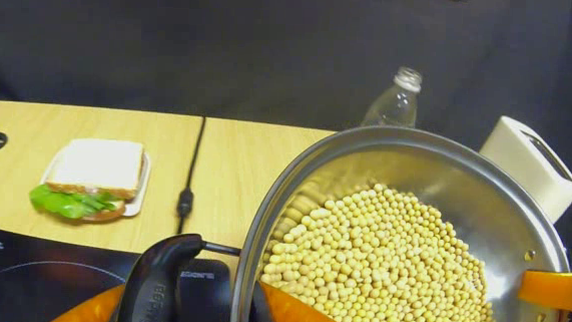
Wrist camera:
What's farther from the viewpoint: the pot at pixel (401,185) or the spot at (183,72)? The spot at (183,72).
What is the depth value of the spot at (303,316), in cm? Around 11.9 cm.
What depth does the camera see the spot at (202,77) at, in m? Around 0.576 m.
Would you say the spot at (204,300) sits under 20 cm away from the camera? No.
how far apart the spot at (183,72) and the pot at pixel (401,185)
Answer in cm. Around 46.3 cm.
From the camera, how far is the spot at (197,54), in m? Around 0.546 m.
